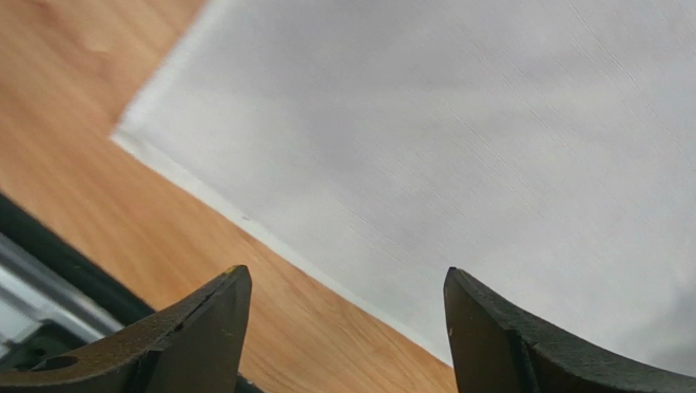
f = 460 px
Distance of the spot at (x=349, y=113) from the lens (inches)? 9.3
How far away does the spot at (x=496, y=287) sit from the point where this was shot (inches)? 11.7
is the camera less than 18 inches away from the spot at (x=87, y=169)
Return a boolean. true
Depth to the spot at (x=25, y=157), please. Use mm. 228
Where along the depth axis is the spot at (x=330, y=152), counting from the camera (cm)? 24.4
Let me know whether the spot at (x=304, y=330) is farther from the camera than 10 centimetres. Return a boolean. true
